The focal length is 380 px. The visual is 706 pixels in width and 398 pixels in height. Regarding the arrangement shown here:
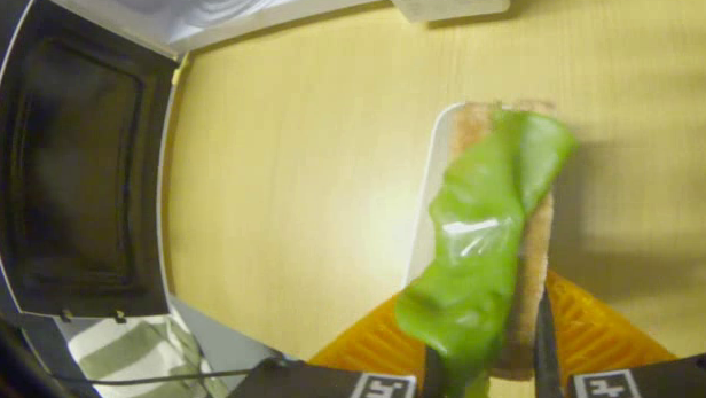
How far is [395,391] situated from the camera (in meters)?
0.077

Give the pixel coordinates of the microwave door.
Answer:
(78,165)

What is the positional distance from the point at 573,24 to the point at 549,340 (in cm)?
23.8

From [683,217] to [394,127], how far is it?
0.215 meters

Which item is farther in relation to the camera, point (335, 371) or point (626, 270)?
point (626, 270)

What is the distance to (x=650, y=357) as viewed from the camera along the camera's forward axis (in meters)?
0.067

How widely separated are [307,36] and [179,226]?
28.5 centimetres

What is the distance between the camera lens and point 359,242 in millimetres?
277

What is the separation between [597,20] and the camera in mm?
186

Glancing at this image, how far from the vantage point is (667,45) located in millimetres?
158

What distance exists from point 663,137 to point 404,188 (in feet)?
0.600

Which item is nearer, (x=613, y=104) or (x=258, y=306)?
(x=613, y=104)

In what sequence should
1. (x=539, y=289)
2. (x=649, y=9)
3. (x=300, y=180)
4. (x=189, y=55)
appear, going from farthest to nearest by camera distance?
(x=189, y=55)
(x=300, y=180)
(x=649, y=9)
(x=539, y=289)

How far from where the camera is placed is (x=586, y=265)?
0.636 feet

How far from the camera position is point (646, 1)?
0.163 m

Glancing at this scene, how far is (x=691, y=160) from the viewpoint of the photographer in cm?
15.5

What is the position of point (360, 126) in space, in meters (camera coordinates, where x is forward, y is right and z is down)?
(0.280, 0.005, -0.062)

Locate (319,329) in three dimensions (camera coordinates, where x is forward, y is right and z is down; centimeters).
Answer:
(30.0, -3.7, 12.7)
